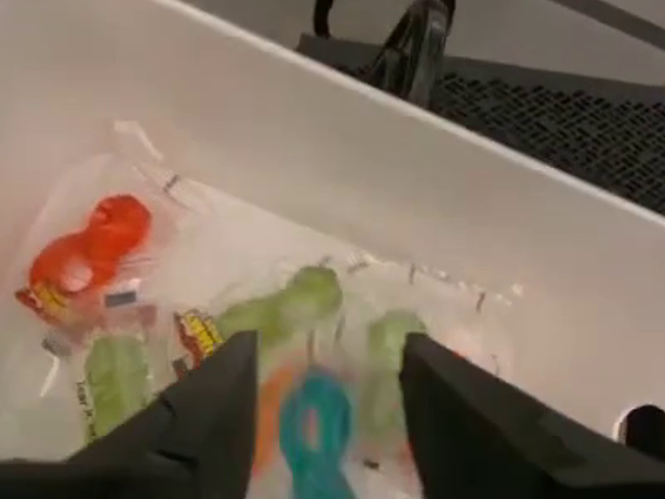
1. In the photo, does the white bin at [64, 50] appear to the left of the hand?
yep
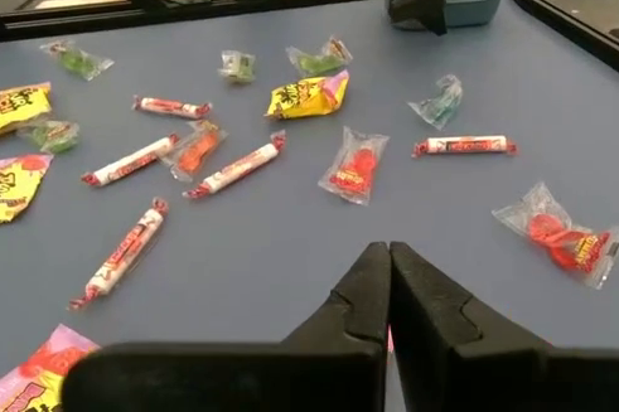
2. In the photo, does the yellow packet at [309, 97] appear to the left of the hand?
yep
